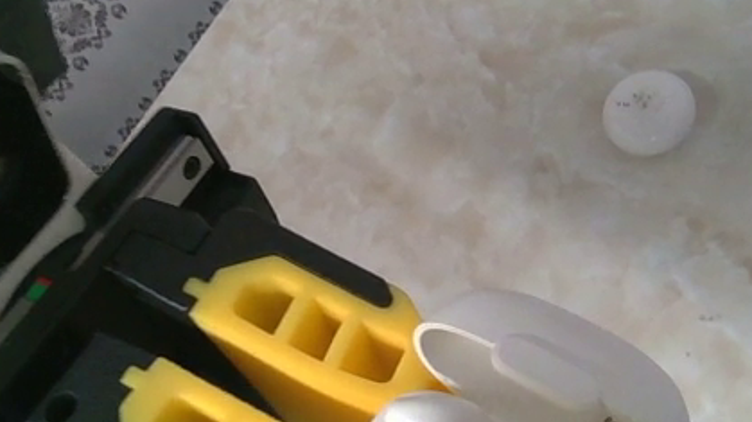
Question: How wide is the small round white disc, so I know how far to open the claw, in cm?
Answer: about 4.8 cm

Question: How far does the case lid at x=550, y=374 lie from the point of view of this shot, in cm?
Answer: about 10.2 cm

